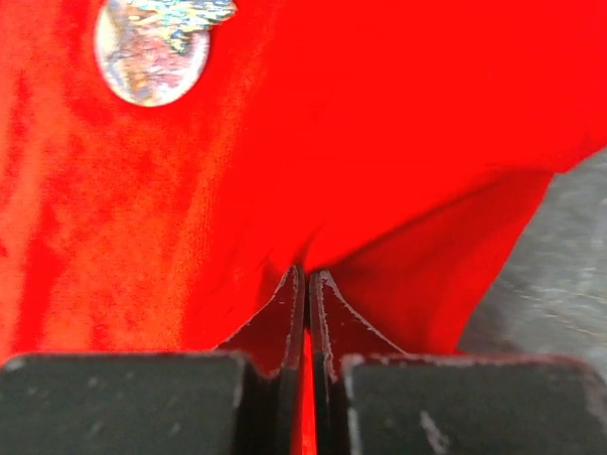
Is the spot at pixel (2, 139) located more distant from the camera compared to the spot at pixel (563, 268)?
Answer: yes
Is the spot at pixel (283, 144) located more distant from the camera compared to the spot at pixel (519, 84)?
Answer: yes
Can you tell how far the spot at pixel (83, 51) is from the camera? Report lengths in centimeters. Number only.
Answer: 15.9
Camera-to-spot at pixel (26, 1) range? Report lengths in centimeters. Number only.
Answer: 16.2
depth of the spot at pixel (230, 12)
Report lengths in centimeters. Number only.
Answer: 14.1
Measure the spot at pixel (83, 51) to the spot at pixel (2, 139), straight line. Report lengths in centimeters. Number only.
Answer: 5.3
